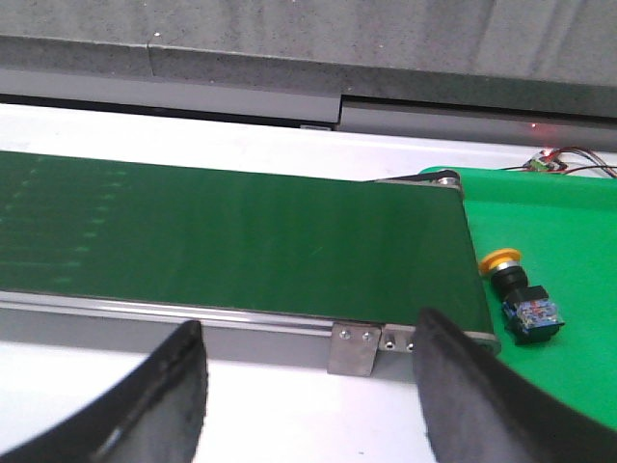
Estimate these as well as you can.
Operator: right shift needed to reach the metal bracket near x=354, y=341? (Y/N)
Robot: Y
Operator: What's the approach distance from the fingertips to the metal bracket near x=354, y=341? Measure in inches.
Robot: About 7 inches.
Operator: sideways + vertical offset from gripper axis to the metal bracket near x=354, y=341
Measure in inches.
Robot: 1 inch right and 5 inches down.
